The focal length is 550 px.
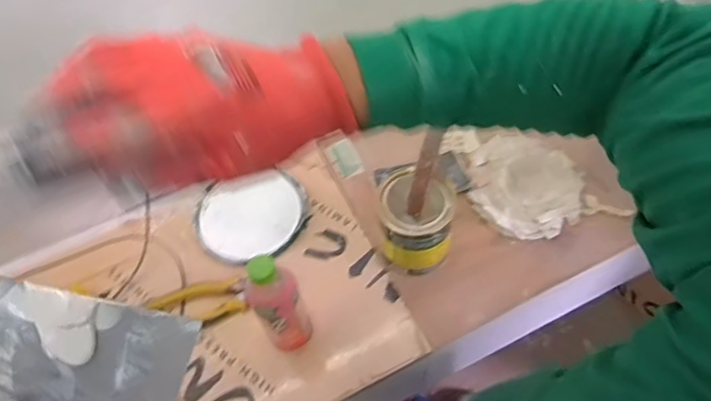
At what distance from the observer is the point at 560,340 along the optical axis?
163.1cm

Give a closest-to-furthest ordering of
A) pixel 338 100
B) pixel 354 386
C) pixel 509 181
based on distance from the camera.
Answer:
pixel 338 100 < pixel 354 386 < pixel 509 181

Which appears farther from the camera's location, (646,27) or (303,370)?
(303,370)

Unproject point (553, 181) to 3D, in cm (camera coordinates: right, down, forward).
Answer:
(31.8, -3.2, 86.9)

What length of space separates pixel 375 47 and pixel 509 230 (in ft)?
1.847

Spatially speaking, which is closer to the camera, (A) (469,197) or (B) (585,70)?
(B) (585,70)

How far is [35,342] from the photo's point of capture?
14.07 inches

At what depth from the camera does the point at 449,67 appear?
12.99 inches

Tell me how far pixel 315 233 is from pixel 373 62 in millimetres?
557

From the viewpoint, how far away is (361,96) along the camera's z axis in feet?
1.069

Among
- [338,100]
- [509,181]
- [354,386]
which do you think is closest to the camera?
[338,100]

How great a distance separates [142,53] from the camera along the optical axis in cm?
28.0

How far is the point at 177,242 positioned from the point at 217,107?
0.632 meters

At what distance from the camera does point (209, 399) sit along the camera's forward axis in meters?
0.749

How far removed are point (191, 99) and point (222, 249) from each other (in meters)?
0.620

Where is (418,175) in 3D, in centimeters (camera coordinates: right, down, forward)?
(8.5, -3.4, 72.5)

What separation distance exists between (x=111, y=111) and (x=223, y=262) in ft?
2.042

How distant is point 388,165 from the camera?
0.922 m

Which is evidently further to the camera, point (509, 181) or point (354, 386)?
point (509, 181)

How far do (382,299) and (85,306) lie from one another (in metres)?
0.504

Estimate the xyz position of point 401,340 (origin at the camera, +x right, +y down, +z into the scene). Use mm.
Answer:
(63, 193, 768)

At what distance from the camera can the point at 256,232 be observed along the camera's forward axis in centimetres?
86.8

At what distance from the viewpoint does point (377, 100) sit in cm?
32.6
